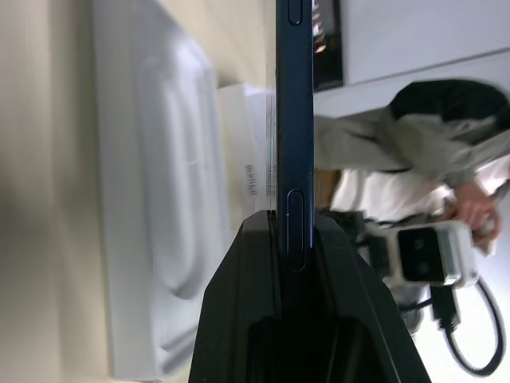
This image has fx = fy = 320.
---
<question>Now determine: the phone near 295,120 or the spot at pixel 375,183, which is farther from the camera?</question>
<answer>the spot at pixel 375,183</answer>
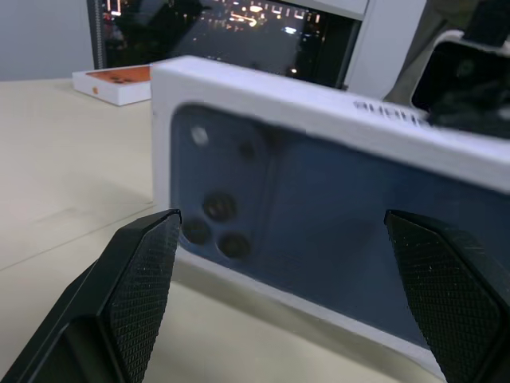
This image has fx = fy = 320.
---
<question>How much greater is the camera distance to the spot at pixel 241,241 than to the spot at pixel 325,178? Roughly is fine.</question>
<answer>3 cm</answer>
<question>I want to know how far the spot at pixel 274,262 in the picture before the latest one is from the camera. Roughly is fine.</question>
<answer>7 cm</answer>
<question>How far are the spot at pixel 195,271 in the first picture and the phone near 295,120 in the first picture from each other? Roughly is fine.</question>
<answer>15 cm</answer>
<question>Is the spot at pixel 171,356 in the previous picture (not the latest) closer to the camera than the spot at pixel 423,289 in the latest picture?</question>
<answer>no</answer>
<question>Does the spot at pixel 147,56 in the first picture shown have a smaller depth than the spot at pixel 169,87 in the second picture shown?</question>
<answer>no</answer>
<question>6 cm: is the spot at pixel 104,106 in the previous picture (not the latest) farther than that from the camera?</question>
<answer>yes</answer>
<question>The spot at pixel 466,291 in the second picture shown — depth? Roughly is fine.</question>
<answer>6 cm</answer>
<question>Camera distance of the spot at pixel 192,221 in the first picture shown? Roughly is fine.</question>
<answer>20 cm</answer>
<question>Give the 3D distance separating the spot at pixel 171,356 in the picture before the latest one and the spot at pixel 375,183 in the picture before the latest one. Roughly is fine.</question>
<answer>81 cm</answer>
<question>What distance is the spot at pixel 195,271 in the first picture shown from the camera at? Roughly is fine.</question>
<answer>20 cm</answer>
